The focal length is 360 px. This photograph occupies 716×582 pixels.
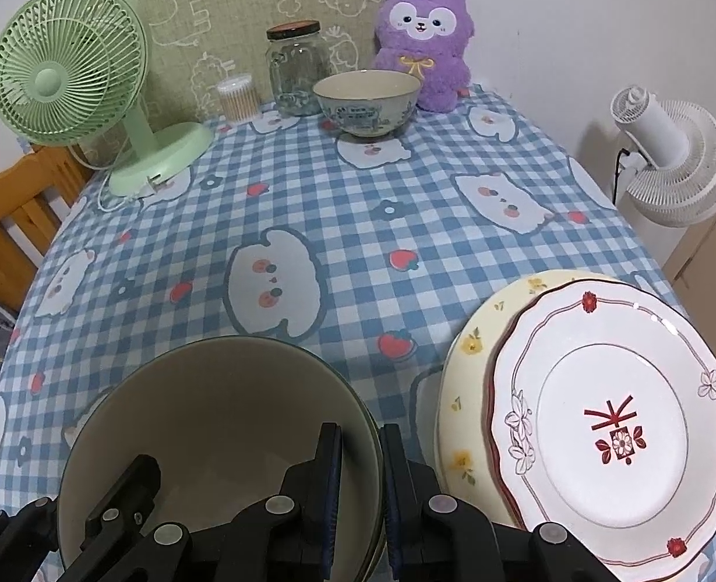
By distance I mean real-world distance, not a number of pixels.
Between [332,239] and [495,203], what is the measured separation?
15.8cm

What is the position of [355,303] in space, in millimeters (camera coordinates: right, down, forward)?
(-2, 9, 255)

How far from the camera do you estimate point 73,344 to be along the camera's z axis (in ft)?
0.84

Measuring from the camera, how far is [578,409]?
166 millimetres

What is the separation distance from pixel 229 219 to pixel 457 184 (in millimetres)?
225

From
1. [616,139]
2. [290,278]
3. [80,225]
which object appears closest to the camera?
[290,278]

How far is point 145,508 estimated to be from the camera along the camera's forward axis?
0.11 metres

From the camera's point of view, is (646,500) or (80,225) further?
(80,225)

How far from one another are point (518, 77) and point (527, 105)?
6.8 centimetres

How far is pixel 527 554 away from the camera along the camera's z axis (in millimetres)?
56

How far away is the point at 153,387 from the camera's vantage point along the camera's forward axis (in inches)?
5.24

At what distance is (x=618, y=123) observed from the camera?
460 mm

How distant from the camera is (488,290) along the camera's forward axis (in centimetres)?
25.4

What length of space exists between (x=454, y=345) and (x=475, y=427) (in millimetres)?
48

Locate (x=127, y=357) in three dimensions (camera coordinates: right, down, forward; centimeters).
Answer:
(-18.4, 4.7, 24.1)

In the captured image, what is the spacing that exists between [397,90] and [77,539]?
49.1 cm

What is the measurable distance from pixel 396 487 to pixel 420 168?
1.102 feet

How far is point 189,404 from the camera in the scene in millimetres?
143

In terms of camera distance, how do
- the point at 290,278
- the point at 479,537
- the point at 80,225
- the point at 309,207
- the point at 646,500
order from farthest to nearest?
the point at 80,225 → the point at 309,207 → the point at 290,278 → the point at 646,500 → the point at 479,537

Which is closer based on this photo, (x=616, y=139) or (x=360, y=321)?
(x=360, y=321)

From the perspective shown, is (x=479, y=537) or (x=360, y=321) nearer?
(x=479, y=537)

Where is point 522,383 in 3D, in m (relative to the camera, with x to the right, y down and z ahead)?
(0.084, 0.044, 0.164)

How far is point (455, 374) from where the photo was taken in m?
0.17
